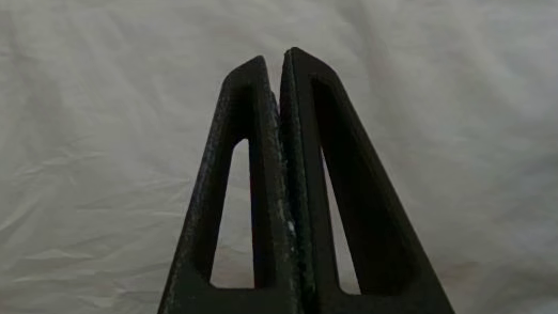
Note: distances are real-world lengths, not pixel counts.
How far do you reckon the spot at (77, 2) is from the spot at (453, 193)?
roughly 35.6cm

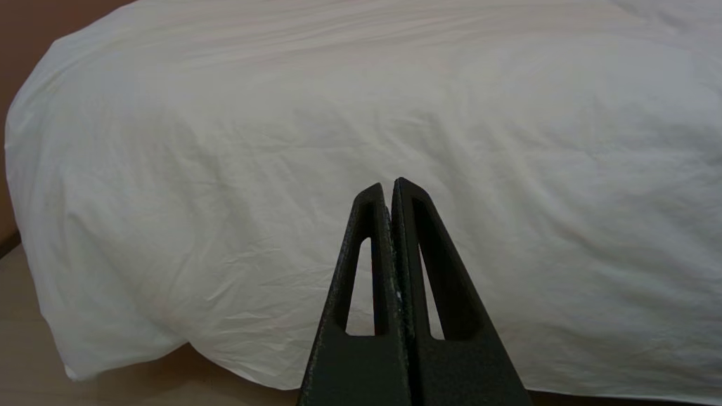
How far do you reckon the duvet at pixel (391, 99) is from the spot at (100, 93)?
roughly 43.7cm

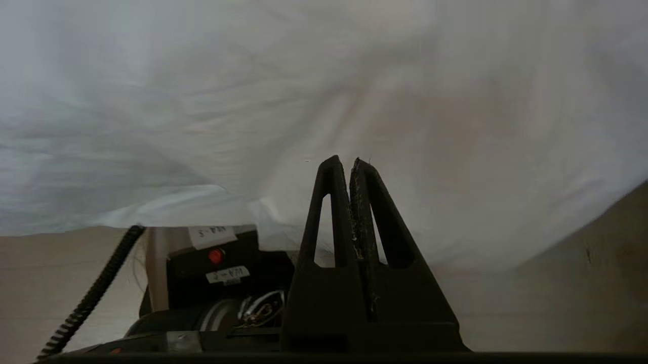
How far do you reckon the spot at (159, 251) is from the red button at pixel (215, 256)?
roughly 14.8cm

